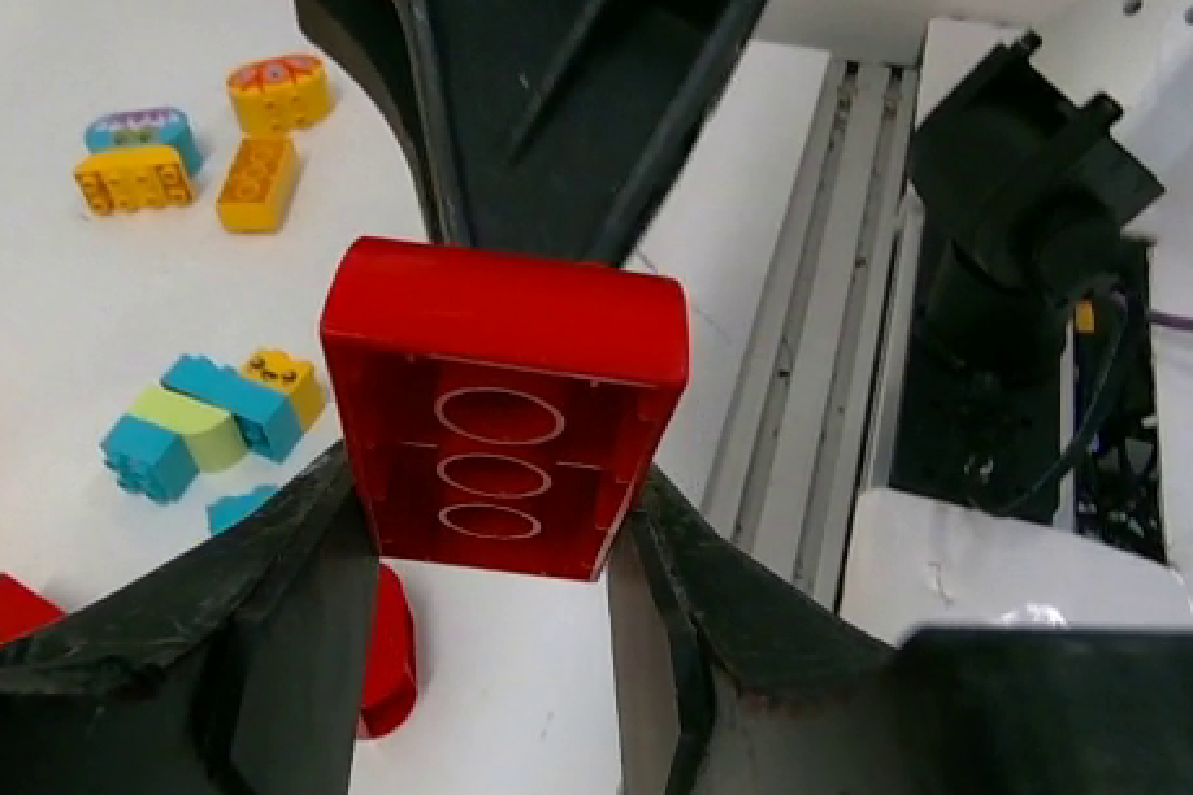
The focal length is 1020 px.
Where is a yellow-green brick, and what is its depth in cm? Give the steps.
Location: (211, 435)
Endpoints: (148, 388), (238, 459)
Span in the image = √((238 − 148)² + (459 − 388)²) = 115 px
Physical span ≈ 5.3 cm
Distance from the camera = focal length × physical span ÷ span in the image = 1020 × 5.3 ÷ 115 = 47.0 cm
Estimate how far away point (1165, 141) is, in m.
0.381
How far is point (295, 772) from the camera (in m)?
0.099
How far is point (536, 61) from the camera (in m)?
0.181
